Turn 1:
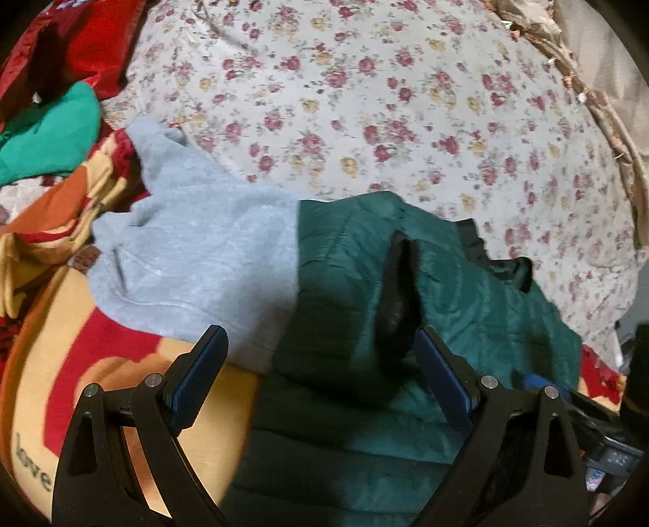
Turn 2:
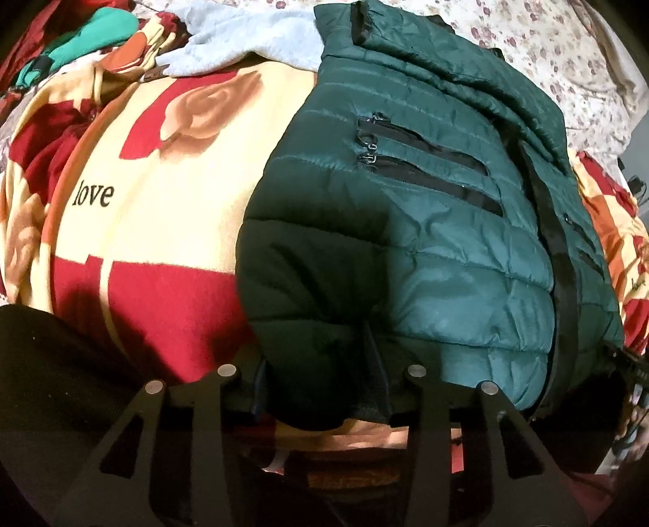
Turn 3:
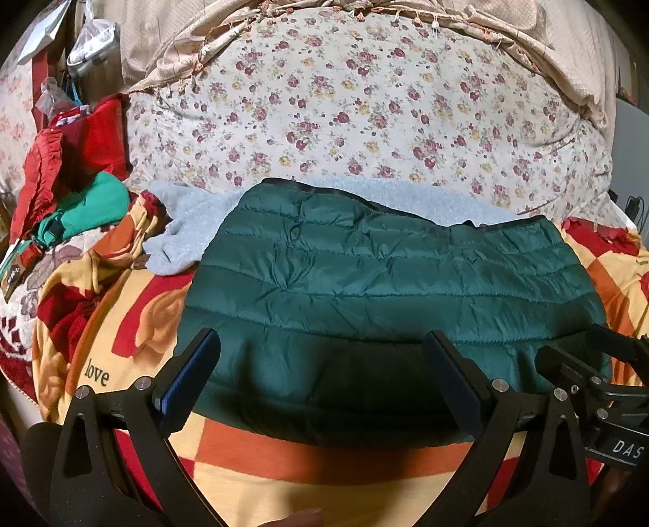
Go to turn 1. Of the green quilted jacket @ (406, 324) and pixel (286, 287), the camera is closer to the green quilted jacket @ (406, 324).
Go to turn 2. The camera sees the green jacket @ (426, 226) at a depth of twelve centimetres.
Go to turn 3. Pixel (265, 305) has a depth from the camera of seventeen centimetres.
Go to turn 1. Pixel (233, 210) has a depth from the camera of twenty-five centimetres.
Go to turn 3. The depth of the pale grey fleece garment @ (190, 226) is forty-three centimetres.
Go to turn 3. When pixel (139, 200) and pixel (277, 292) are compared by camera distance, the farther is pixel (139, 200).
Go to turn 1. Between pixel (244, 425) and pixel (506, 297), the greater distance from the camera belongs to pixel (506, 297).
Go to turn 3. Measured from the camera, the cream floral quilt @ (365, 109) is forty-three centimetres away.
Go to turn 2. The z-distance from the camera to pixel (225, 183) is fourteen centimetres.
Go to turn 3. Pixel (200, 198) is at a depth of forty-four centimetres.
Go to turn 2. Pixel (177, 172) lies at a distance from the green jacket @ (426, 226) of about sixteen centimetres.
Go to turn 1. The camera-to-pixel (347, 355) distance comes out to seventeen centimetres.
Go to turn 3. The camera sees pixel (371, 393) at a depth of thirteen centimetres.
